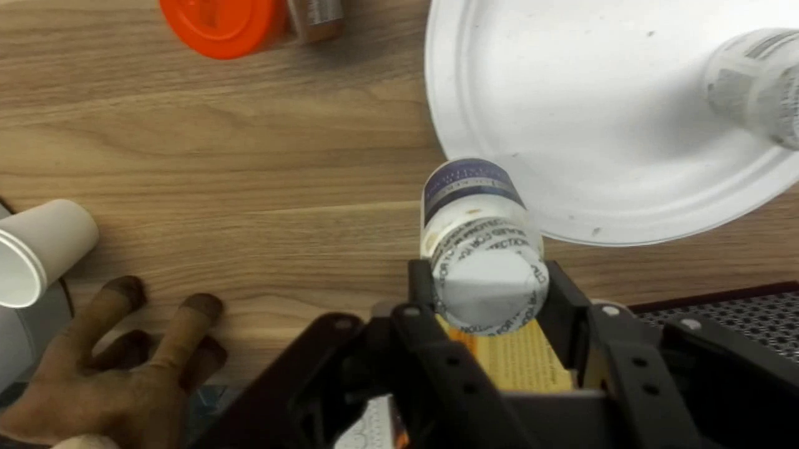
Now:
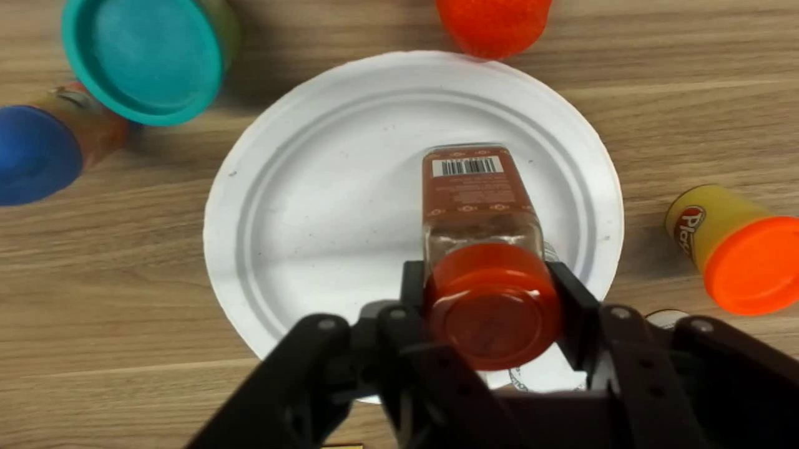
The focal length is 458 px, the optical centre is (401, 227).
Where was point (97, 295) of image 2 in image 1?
[329, 118]
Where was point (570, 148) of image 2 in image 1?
out of view
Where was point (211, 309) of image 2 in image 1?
[432, 135]
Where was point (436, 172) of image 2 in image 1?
out of view
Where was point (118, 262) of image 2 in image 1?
[355, 77]
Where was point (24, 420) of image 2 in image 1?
[238, 263]
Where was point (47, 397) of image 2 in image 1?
[262, 237]
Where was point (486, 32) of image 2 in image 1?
out of view
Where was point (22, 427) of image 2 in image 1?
[235, 271]
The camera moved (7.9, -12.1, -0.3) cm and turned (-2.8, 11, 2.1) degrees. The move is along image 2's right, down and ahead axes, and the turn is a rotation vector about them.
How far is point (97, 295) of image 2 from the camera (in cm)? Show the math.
Same point in image 1: (329, 118)
Lens distortion: small
Without the rotation = (329, 118) rotated by (2.8, -11, -2.1) degrees = (229, 92)
Shift in y = 92 − 295 = -203 px
Pixels from centre = 92 − 227 = -135 px
Depth = (focal length × move down − pixels from centre × move ahead) ÷ shift = (458 × (-12.1) − (-135) × (-0.3)) ÷ (-203) = (-5541.8 − 40.5) ÷ (-203) = -5582.3 ÷ (-203) = 27.5 cm
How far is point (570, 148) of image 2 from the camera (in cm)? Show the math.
Same point in image 1: out of view, so can't triangulate
Depth ≈ 21.4 cm
